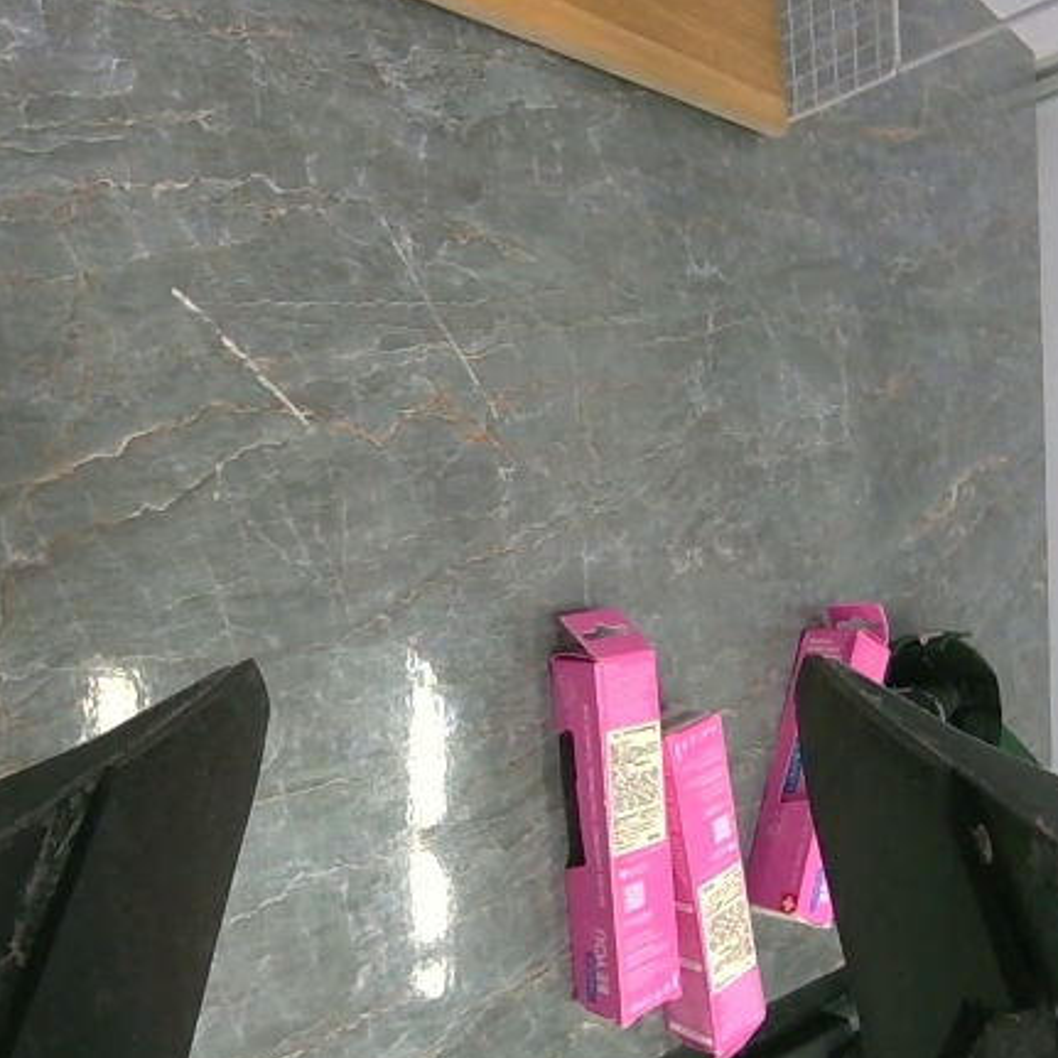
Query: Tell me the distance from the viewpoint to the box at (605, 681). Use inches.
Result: about 16.0 in
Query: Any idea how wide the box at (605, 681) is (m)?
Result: about 0.042 m
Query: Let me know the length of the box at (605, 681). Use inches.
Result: about 7.0 in
